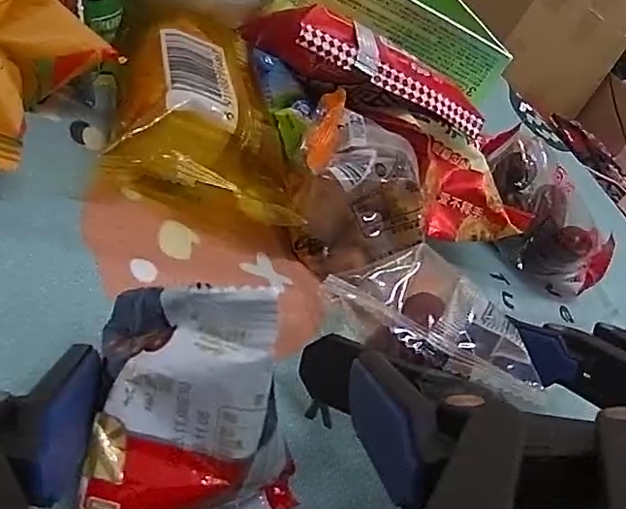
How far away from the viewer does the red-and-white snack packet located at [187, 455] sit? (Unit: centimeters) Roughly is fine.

Roughly 13 centimeters.

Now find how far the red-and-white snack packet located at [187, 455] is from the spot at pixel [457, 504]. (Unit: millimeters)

Roughly 65 millimeters.

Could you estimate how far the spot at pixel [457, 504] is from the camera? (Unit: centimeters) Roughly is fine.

Roughly 7 centimeters.

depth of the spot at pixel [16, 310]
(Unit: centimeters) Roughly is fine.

Roughly 16 centimeters.

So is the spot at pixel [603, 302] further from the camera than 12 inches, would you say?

Yep.

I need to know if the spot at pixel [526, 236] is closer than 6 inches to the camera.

Nope.

